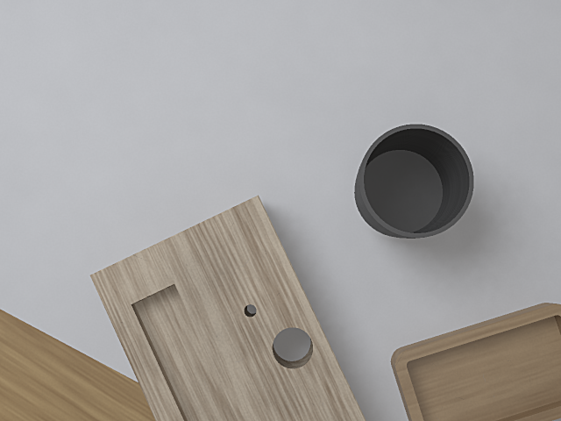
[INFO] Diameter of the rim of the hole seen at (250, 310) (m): 0.005 metres
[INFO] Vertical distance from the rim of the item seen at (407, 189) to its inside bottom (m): 0.038 metres
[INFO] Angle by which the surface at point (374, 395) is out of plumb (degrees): 90 degrees
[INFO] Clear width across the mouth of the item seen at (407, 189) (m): 0.042 metres
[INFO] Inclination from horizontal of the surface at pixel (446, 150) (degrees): 88 degrees
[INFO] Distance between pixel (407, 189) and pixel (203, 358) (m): 0.115 metres
